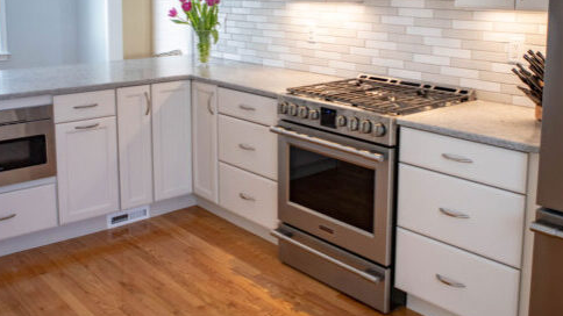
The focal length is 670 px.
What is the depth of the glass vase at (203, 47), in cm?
462.1
